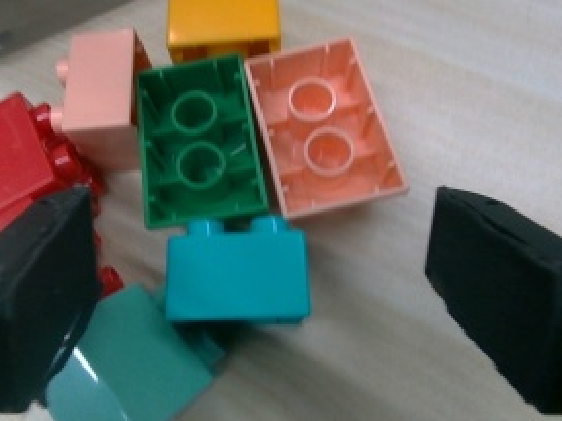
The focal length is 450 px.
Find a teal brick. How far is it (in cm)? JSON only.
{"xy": [234, 274], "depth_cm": 9.9}
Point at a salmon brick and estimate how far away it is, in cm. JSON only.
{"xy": [323, 128], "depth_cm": 12.3}
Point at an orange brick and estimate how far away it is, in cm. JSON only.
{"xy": [224, 21], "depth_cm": 12.5}
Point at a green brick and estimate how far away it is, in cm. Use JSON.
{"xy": [199, 140], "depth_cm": 12.5}
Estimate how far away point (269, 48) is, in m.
0.126
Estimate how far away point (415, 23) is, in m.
0.153
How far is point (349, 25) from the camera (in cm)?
15.6
